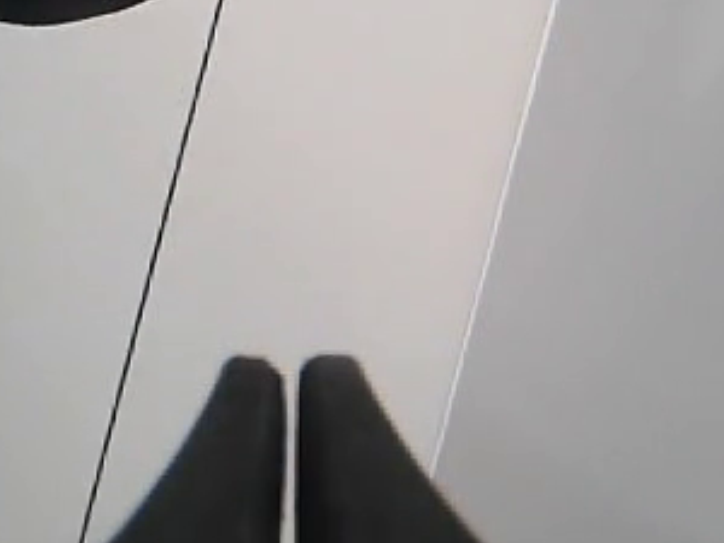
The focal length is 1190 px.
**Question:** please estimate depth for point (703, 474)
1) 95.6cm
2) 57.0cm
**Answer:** 1) 95.6cm

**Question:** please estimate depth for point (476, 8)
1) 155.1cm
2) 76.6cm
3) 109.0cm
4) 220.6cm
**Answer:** 3) 109.0cm

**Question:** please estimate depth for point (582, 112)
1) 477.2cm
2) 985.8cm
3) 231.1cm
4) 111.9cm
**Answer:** 4) 111.9cm

